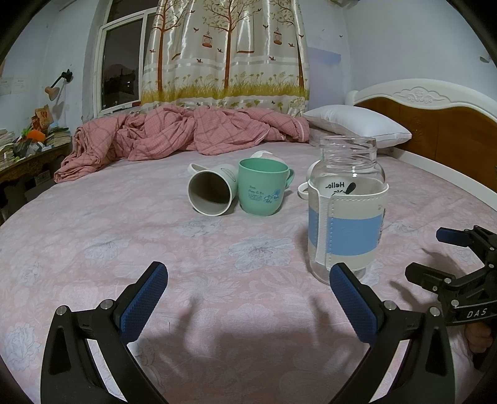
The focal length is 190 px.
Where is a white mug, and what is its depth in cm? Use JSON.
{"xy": [213, 188], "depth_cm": 38.0}
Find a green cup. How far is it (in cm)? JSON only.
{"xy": [264, 180], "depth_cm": 30.0}
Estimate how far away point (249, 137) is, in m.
0.98
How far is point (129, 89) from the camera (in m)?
1.10
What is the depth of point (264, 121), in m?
1.05
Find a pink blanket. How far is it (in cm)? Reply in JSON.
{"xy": [211, 131], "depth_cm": 94.7}
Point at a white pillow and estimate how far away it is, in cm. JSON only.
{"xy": [342, 119], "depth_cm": 81.9}
